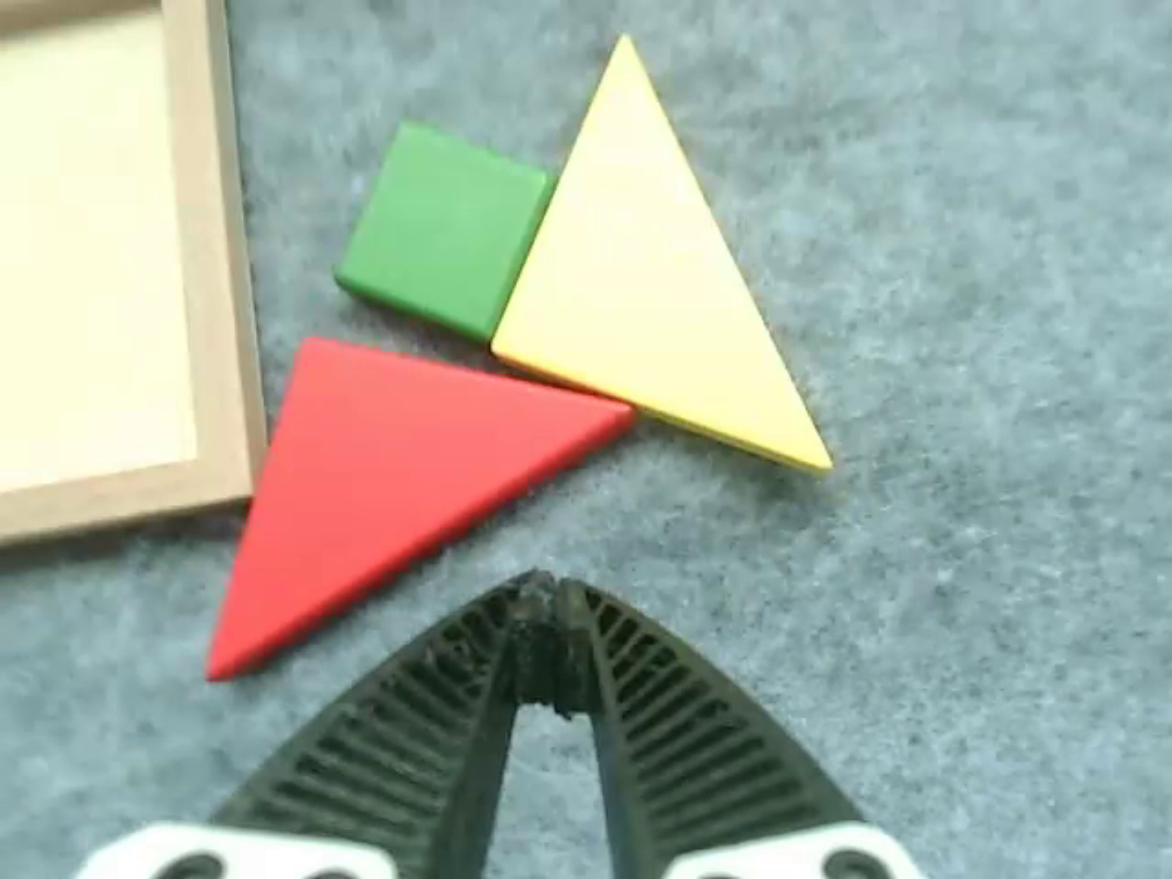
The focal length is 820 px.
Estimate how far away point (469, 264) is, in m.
0.160
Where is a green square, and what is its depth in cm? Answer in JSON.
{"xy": [436, 248], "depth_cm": 16.1}
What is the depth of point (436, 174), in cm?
16.3
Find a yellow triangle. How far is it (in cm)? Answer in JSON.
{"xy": [632, 310], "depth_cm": 15.7}
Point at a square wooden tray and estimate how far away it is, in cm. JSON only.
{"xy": [132, 412], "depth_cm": 16.9}
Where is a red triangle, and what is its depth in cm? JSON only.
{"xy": [396, 449], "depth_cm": 15.8}
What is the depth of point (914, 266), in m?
0.162
